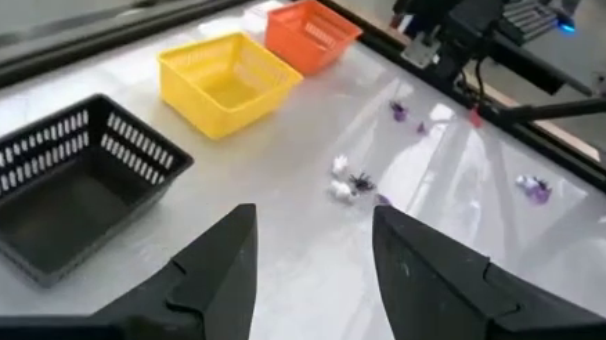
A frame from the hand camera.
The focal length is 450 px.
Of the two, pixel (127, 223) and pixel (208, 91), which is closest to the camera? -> pixel (127, 223)
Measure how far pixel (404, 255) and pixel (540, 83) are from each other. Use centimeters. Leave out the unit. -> 117.0
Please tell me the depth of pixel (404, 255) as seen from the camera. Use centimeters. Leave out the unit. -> 8.8
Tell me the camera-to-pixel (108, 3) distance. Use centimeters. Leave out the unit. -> 218.0
